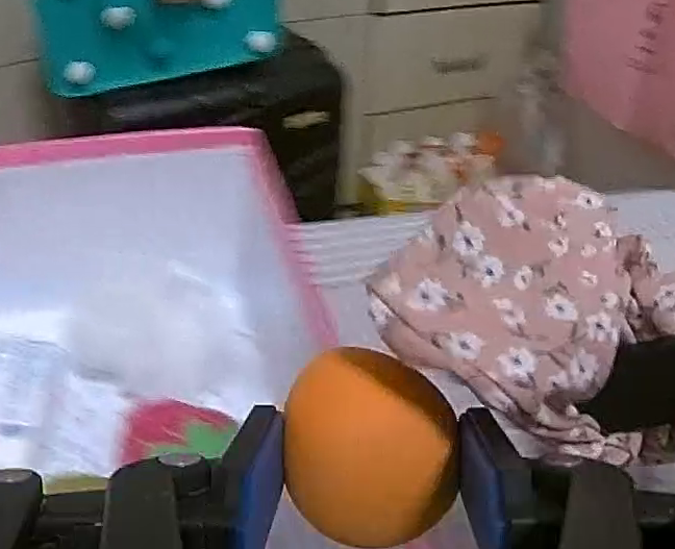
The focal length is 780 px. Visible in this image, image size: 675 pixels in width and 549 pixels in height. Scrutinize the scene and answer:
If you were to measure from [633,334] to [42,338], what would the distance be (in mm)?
337

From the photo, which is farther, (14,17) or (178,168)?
(14,17)

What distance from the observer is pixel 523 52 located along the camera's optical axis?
1.376 m

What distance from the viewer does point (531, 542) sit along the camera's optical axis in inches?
4.09

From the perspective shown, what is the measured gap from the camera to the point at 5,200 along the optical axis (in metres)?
0.369

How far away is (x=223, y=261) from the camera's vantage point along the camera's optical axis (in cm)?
42.5

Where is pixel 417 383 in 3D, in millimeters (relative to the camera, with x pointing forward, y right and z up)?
(150, 15, -21)

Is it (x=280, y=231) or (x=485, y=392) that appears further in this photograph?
(x=280, y=231)

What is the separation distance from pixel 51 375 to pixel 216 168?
5.44 inches

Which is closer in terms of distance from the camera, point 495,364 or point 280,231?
point 495,364

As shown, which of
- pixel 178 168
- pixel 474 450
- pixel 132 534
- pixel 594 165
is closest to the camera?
pixel 132 534

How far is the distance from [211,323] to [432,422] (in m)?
0.256

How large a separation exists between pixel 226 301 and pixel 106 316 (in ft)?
0.227

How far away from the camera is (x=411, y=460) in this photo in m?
0.141

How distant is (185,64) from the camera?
3.026 ft

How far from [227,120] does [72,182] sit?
0.594 metres

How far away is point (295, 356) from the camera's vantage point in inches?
12.95

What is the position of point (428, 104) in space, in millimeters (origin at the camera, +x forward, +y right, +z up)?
(1371, 163, 305)

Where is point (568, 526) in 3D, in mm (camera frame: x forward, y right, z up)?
(87, 27, -30)

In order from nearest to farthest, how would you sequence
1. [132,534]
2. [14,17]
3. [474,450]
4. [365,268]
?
[132,534] < [474,450] < [365,268] < [14,17]

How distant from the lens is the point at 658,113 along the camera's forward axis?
1.011 meters

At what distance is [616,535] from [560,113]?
1313 mm

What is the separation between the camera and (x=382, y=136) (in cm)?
137.6
